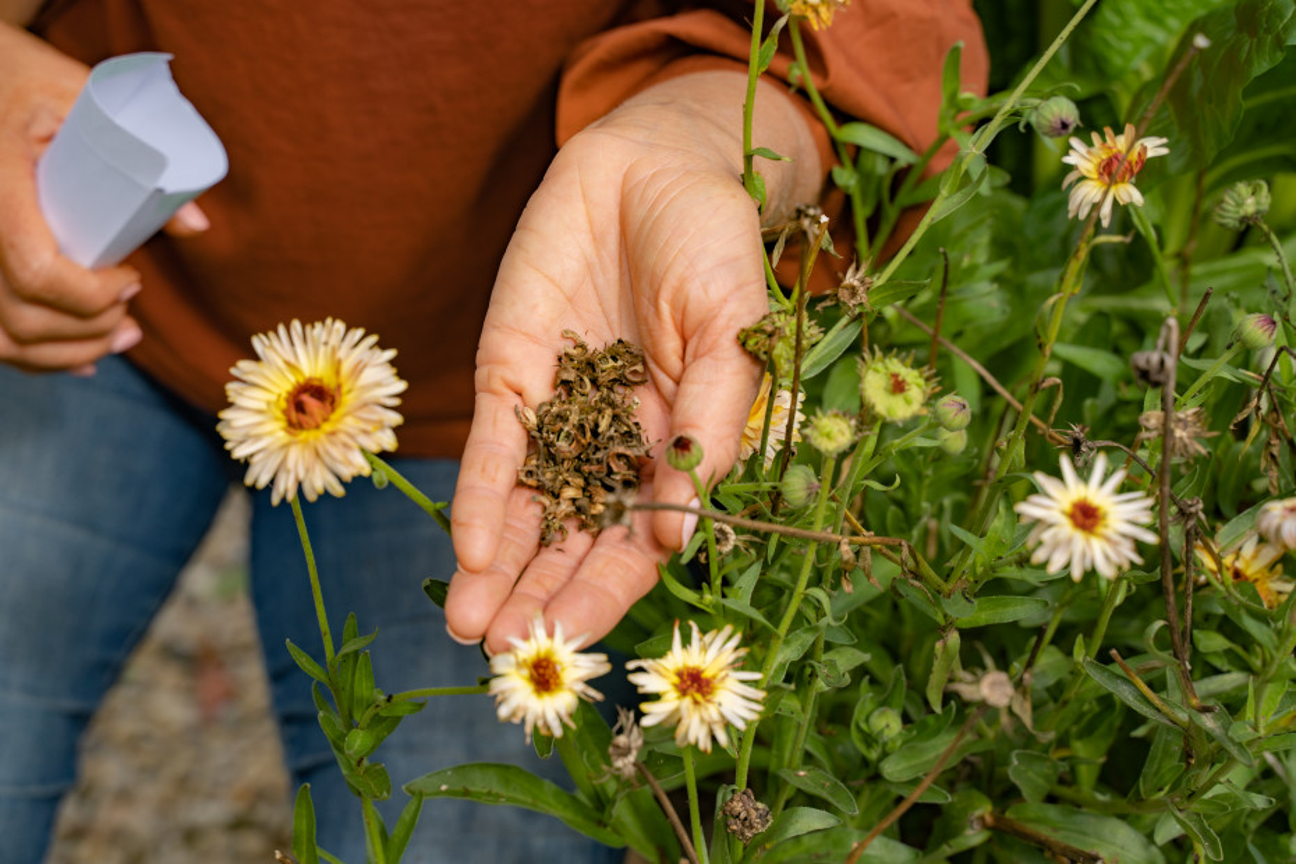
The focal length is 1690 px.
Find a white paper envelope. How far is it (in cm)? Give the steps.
Position in the image: (126, 159)
Edge pixels: (70, 257), (170, 56)
Size in the image = sqrt((170 - 70)^2 + (257 - 56)^2) = 225 px
Actual size: about 7.1 cm
Depth = focal length * actual size / size in the image = 1690 * 7.1 / 225 = 53.3 cm
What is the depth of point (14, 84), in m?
0.592
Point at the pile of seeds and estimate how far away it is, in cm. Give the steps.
Position in the image: (584, 436)
Edge pixels: (556, 540), (615, 342)
Size in the image = sqrt((615 - 556)^2 + (540 - 342)^2) = 207 px
Actual size: about 6.2 cm
Depth = focal length * actual size / size in the image = 1690 * 6.2 / 207 = 50.6 cm
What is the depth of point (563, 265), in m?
0.525
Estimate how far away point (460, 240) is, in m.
0.641
